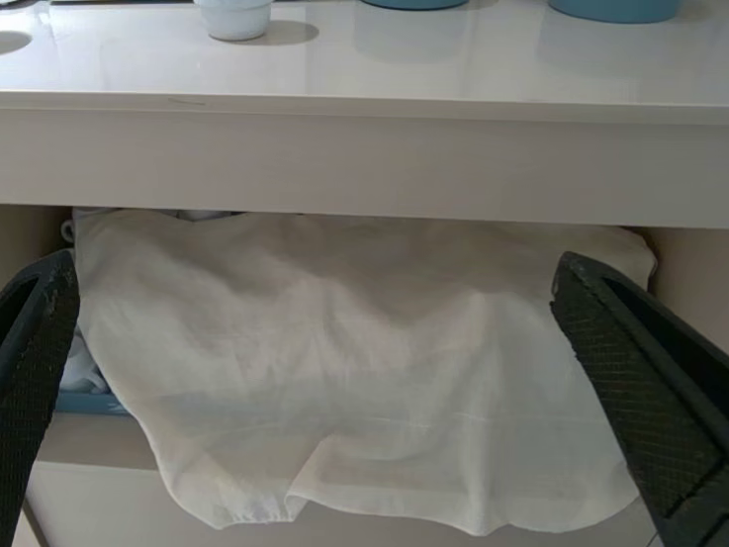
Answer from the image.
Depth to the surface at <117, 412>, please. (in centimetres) It's about 81.7 centimetres away.
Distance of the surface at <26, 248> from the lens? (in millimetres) Roughly 776 millimetres from the viewpoint.
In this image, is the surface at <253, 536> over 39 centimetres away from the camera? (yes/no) yes
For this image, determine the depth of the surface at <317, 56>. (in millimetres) 546 millimetres, roughly.
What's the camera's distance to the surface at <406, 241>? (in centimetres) It's about 83.7 centimetres away.
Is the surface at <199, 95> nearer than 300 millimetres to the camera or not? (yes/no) no
